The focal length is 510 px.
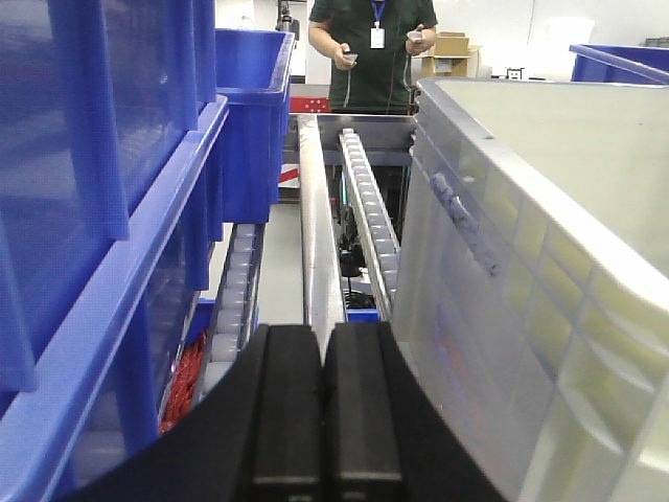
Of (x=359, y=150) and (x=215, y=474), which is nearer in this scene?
(x=215, y=474)

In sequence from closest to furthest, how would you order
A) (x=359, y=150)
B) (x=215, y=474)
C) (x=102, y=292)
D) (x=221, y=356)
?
1. (x=215, y=474)
2. (x=102, y=292)
3. (x=221, y=356)
4. (x=359, y=150)

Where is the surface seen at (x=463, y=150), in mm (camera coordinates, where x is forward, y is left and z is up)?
(256, -70, 39)

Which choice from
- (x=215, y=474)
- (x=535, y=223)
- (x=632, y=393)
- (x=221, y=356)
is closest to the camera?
(x=215, y=474)

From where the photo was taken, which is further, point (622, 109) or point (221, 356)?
point (221, 356)

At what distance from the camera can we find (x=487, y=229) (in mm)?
227

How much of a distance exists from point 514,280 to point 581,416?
0.201 ft

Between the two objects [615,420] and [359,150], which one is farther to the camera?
[359,150]

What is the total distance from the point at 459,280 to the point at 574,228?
0.117 meters

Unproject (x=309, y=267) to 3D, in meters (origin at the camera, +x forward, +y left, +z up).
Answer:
(0.524, 0.013, -0.039)

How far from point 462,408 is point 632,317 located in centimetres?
15.8

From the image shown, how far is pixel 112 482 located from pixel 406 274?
33.8cm

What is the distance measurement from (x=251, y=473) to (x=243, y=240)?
573 millimetres

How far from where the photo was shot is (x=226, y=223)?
683 mm

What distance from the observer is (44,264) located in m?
0.188

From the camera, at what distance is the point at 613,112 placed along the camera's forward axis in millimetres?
378

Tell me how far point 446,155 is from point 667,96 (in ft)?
0.702

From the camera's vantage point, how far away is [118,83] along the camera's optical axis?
10.35 inches

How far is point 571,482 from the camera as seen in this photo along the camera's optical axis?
6.76 inches

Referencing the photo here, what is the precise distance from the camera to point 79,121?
210 millimetres

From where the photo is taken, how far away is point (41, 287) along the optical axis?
184 millimetres

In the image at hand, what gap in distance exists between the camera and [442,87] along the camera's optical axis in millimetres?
350

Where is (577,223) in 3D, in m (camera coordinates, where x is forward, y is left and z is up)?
(0.166, -0.081, 0.002)
